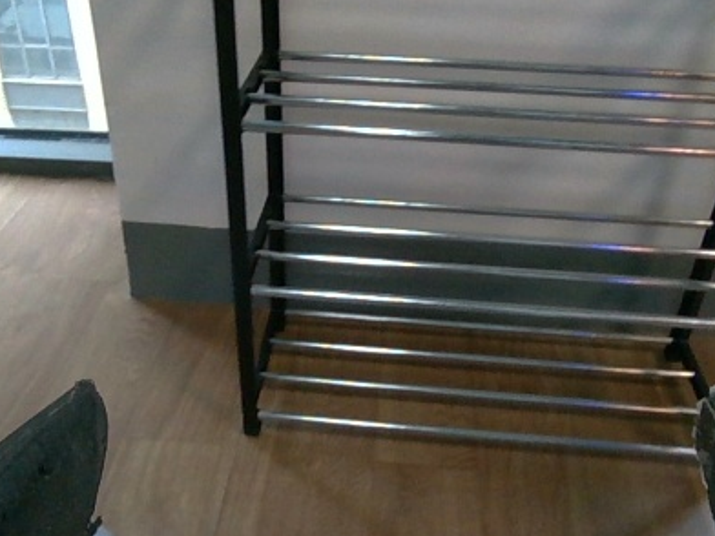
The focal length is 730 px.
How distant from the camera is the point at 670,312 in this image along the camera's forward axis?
3.000 feet

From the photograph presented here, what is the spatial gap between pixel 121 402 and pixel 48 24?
0.92 metres

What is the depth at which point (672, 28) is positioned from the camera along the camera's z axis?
688 mm

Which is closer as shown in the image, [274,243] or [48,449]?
[48,449]

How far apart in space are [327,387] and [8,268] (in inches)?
19.89

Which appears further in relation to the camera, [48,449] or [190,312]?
[190,312]

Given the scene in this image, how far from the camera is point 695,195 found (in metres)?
0.83

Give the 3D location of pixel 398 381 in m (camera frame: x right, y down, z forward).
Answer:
(0.045, 0.127, 0.822)

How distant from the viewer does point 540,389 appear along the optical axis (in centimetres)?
81.4

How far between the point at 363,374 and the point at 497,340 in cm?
17.0

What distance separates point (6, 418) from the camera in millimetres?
754

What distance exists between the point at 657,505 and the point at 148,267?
2.116 feet

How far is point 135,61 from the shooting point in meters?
0.77

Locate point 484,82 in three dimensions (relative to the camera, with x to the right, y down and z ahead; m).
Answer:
(0.127, -0.186, 0.732)

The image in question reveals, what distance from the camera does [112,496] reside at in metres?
0.68

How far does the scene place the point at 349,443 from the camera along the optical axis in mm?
747

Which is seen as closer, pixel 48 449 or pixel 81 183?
pixel 48 449

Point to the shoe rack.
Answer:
(513, 135)
